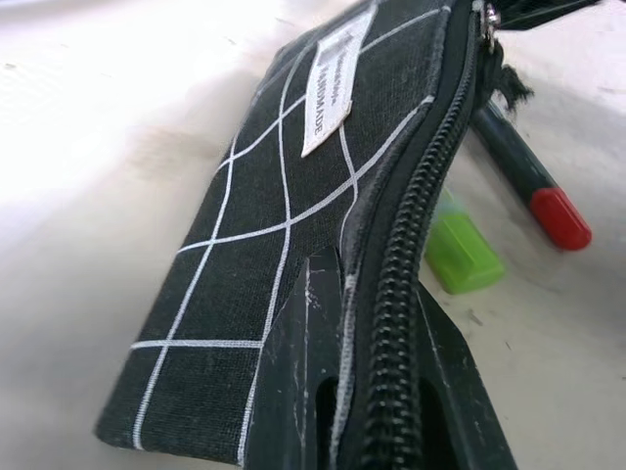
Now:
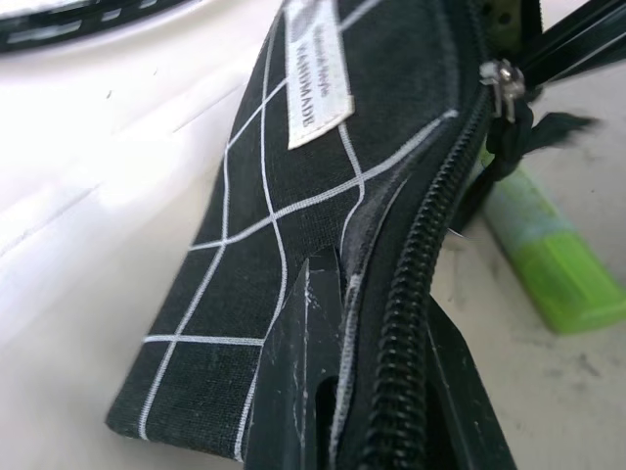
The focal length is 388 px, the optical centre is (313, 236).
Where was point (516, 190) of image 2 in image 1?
hidden
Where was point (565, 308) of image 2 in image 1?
[458, 273]
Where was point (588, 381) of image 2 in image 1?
[474, 329]
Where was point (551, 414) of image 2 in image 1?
hidden
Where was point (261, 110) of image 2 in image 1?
moved
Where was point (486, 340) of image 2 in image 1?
hidden
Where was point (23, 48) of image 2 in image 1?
out of view
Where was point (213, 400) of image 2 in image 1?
on the gripper
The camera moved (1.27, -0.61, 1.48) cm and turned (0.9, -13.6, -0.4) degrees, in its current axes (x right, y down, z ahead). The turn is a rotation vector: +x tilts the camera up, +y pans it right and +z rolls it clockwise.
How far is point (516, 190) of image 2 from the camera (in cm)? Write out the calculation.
Match in image 1: hidden, so can't triangulate
Estimated depth: about 15.9 cm
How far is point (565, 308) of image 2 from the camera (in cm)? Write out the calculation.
Match in image 1: (458, 273)
Lens distortion: small
Without the rotation = (458, 273) rotated by (-0.9, 13.6, 0.4) degrees = (576, 286)
Shift in y = 286 - 308 = -22 px
Pixels from centre = 286 - 236 = 50 px
Depth = (focal length * move down - pixels from centre * move ahead) / shift = (388 * (-0.61) - 50 * 1.48) / (-22) = (-236.68 - 74) / (-22) = -310.68 / (-22) = 14.1 cm
